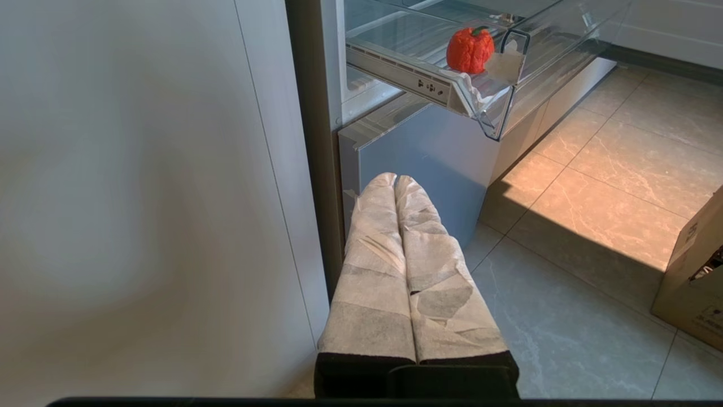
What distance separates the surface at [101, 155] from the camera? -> About 37.8 cm
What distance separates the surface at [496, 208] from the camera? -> About 157.8 cm
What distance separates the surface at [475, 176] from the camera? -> About 107.7 cm
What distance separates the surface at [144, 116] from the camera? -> About 38.9 cm
